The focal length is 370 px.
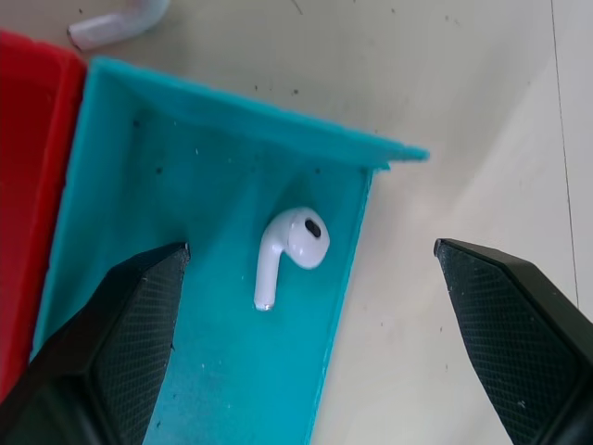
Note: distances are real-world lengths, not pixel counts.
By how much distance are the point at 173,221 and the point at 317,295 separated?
5.1cm

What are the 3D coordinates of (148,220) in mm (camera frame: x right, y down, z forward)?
(-39, -1, 100)

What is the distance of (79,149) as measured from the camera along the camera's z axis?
2.65 inches

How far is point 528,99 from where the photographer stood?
0.135 meters

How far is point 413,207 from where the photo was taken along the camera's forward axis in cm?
12.5

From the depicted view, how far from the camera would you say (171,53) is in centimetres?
9.6

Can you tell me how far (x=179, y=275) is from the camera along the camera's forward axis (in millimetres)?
90

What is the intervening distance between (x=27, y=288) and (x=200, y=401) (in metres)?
0.068

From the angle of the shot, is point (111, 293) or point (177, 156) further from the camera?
point (177, 156)

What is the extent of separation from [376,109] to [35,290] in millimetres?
103

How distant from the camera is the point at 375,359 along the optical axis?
12.7cm

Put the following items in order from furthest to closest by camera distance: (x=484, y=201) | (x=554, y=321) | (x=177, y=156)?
(x=484, y=201) → (x=177, y=156) → (x=554, y=321)

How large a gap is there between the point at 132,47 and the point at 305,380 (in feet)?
0.370

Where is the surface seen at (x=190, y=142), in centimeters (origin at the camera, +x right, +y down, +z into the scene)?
(-2.8, -2.2, 10.0)

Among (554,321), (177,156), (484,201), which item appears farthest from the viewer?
(484,201)

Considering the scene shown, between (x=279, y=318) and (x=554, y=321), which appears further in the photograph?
(x=279, y=318)

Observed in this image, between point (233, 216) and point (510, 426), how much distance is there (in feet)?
0.268

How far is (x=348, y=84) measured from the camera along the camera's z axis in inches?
4.45

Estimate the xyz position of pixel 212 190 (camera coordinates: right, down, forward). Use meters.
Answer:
(-0.023, -0.009, 0.105)

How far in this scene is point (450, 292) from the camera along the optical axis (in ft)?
0.315

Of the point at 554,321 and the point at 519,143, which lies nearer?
the point at 554,321

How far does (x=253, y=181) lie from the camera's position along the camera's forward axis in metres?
0.108
